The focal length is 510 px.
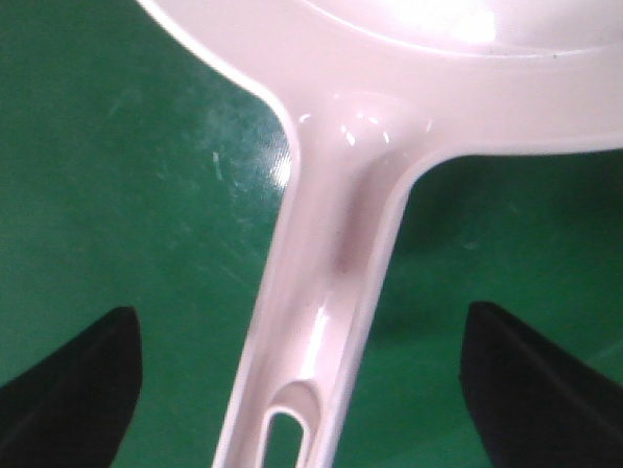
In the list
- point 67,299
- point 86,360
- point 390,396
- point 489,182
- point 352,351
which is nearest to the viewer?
point 86,360

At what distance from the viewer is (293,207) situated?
0.13 m

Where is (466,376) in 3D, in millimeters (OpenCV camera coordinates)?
(36, 33, 124)

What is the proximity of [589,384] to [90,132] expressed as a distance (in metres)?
0.22

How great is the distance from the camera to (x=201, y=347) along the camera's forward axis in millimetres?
260

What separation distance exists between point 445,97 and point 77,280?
223 millimetres

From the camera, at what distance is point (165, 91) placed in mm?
213

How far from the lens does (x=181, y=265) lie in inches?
9.65

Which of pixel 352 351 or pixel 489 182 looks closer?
pixel 352 351

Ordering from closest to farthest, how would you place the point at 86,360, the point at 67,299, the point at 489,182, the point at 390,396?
1. the point at 86,360
2. the point at 489,182
3. the point at 390,396
4. the point at 67,299

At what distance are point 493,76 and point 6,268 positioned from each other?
0.28 meters

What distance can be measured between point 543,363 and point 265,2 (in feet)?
0.41

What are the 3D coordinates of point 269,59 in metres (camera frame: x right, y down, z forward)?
(-0.011, -0.046, 0.133)

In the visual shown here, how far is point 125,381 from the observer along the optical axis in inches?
4.34

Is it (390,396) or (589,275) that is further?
(390,396)

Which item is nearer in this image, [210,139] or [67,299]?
[210,139]

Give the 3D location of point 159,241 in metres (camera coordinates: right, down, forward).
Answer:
(-0.073, 0.004, 0.245)

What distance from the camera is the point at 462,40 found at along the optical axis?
0.527 ft

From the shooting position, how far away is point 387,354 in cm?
22.1

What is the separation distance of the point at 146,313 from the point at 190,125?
4.15 inches

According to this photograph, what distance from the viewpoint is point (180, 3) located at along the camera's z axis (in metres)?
0.13

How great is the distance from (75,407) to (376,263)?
2.61 inches

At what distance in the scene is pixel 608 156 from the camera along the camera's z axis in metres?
0.16
